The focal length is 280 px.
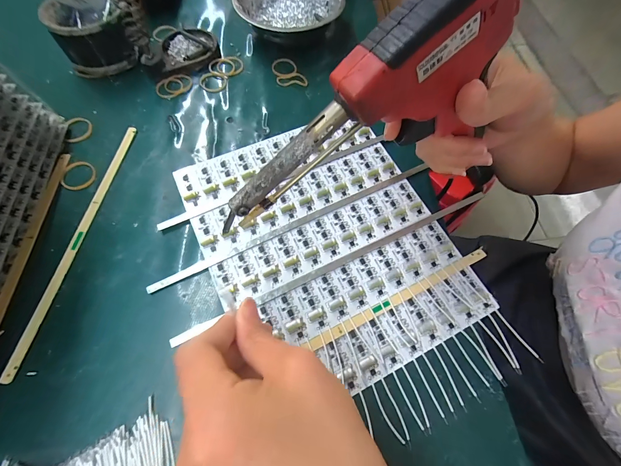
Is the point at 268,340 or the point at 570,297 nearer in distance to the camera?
the point at 268,340

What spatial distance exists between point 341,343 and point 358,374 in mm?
24

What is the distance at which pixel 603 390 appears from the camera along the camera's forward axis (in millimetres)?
192

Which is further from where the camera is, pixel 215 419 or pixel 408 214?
pixel 408 214

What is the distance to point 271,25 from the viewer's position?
34.3 centimetres

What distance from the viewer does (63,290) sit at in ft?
0.711

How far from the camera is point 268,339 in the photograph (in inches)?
5.68

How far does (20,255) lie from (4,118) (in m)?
0.115

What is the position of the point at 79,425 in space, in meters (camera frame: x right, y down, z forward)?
(-0.154, 0.129, 0.184)

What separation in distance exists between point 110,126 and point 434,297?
354mm

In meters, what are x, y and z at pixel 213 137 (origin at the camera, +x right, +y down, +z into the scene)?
(-0.099, -0.097, 0.281)

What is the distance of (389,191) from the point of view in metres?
0.262

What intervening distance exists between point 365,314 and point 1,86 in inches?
13.95

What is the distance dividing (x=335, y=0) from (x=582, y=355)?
42.8cm

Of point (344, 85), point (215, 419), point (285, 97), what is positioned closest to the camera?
point (215, 419)

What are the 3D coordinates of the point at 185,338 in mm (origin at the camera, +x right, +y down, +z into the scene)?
(-92, 78, 203)

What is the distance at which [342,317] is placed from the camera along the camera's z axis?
216 millimetres

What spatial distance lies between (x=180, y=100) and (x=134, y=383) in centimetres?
27.7

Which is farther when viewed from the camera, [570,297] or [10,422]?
[570,297]

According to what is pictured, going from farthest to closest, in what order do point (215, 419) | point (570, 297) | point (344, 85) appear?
point (570, 297), point (344, 85), point (215, 419)

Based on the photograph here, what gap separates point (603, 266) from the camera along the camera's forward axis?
21.0cm

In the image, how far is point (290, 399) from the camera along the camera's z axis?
0.107 metres

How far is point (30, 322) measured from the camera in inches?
8.18
